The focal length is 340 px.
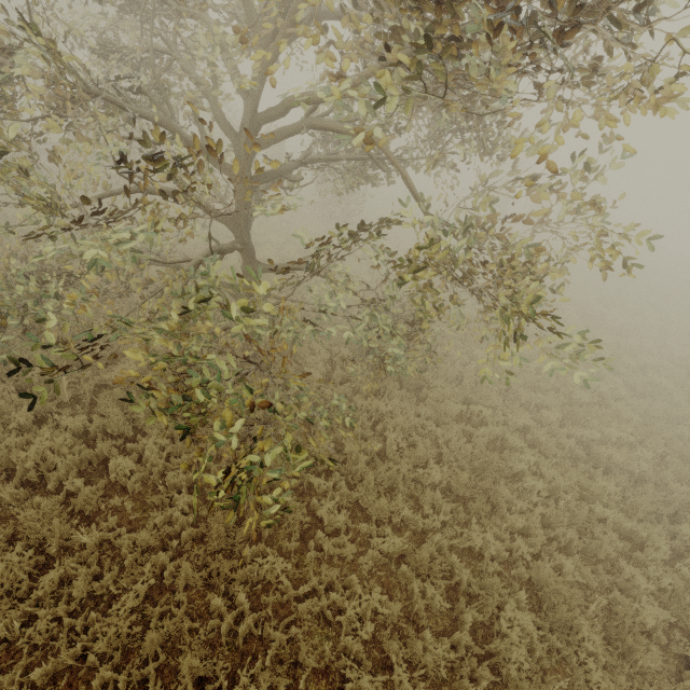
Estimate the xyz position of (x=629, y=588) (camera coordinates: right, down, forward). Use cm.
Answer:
(510, 436, 619)

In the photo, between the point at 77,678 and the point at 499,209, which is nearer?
the point at 77,678

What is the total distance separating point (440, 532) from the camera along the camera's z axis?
21.5 ft

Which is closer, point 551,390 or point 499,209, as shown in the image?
point 551,390

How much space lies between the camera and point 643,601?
19.2ft

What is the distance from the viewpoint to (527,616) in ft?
17.5

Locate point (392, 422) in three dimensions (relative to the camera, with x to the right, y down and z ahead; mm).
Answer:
(1083, 1740, 7789)

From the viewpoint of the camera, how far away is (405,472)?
6832mm

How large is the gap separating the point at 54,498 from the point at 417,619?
600 centimetres

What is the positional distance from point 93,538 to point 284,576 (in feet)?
9.40

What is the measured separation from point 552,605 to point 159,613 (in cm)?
597

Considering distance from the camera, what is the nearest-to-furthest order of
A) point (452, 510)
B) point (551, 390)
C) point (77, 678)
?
point (77, 678) → point (452, 510) → point (551, 390)

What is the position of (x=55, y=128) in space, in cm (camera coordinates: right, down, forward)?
(-341, -254, 406)

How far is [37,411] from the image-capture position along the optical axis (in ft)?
21.6

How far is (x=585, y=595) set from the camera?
6.14 metres

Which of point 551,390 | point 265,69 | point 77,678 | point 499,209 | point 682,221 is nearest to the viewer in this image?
point 77,678

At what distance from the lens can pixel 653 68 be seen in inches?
94.7

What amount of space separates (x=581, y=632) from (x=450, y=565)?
2006mm

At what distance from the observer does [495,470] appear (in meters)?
7.52

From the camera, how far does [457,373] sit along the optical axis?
1044 centimetres

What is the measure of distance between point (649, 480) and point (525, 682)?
6613 millimetres
